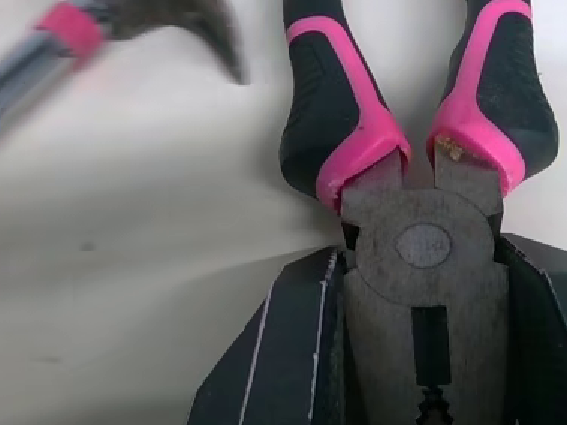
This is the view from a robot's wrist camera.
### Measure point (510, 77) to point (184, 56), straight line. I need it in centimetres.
Just about 7.0 centimetres.

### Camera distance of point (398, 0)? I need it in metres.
The camera is 0.136 metres from point (398, 0).

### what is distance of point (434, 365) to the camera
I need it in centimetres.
7.6 centimetres, roughly.

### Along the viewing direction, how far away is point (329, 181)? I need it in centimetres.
Close to 9.3 centimetres.

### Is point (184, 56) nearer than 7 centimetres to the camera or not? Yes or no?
No

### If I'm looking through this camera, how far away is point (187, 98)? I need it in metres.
About 0.125 metres.

